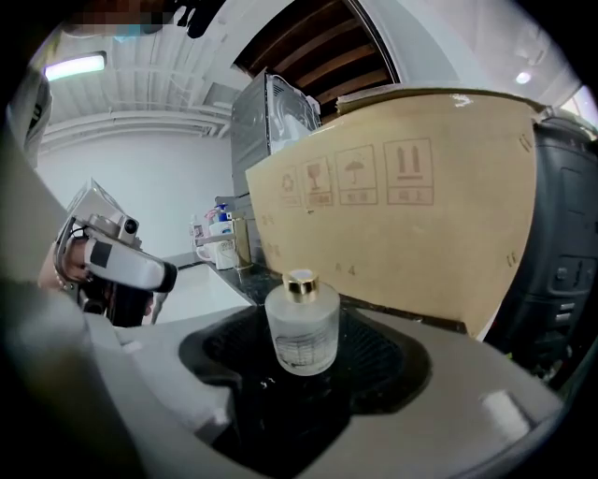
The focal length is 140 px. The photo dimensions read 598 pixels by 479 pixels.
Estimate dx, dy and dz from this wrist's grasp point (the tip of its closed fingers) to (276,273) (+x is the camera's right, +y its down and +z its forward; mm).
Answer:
(-57, 41, 262)

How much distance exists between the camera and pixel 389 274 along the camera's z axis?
0.171m

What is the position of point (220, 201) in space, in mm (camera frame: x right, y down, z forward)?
(-1265, -592, 2048)

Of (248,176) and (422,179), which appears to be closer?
(422,179)

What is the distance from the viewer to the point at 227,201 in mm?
2122

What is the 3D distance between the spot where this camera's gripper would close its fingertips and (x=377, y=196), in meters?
0.148

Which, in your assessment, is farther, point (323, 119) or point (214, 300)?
point (323, 119)

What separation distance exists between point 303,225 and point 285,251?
0.093 m

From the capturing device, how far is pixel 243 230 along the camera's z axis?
395 millimetres

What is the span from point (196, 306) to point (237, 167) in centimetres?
92.0

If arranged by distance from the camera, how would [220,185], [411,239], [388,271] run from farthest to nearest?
[220,185], [388,271], [411,239]

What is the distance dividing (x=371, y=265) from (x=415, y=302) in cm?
8.5

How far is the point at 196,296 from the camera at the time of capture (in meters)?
0.477

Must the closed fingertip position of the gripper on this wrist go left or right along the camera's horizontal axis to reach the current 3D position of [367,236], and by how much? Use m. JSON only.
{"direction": "right", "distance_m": 0.096}

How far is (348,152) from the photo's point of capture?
0.151 metres

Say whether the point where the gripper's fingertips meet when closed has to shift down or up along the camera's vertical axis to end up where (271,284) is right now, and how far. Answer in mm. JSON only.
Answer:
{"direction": "down", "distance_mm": 54}

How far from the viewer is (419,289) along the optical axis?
0.483 feet

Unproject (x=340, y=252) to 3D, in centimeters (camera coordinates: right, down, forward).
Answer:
(6.3, 2.1, 21.3)

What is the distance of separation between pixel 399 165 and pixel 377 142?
3.5 cm

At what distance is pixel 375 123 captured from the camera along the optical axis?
0.119 meters

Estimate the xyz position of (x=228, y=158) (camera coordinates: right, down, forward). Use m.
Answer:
(-1.326, -1.483, 2.246)

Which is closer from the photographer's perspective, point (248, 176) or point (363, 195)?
point (363, 195)

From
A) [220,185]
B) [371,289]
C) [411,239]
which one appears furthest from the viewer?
[220,185]

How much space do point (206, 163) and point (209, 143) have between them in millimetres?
390

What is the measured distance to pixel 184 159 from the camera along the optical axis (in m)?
1.725

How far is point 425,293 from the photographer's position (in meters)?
0.142

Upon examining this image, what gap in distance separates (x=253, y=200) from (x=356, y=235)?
0.275 m
